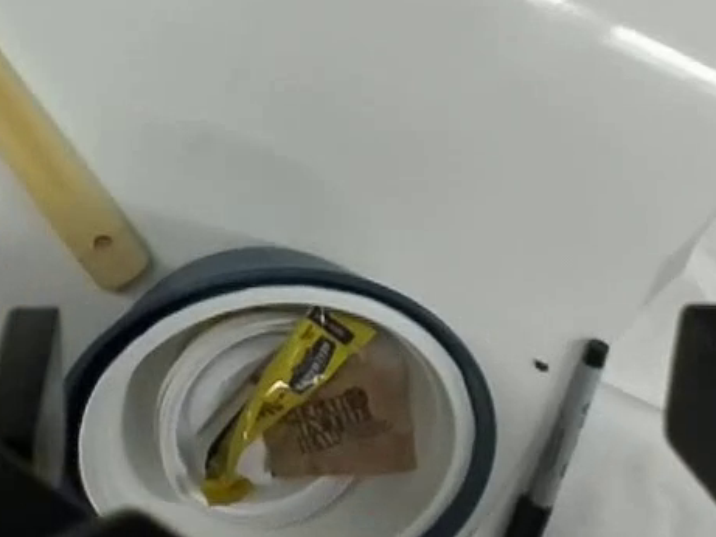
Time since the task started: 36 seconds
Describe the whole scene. A round container with a dark blue outside and a white inside sits on a shiny white surface, holding a few small items. A wooden handle lies at the upper left and a marker lies at the lower right. Dark gripper parts show at the left and right edges.
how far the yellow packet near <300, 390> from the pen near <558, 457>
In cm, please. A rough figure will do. Roughly 13 cm
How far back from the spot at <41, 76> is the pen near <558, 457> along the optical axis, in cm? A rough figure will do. Roughly 12 cm
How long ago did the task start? 36 seconds ago
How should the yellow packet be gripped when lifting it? Gently, without squeezing it hard
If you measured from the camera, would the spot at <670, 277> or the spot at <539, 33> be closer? The spot at <539, 33>
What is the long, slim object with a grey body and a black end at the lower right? It is a marker pen.
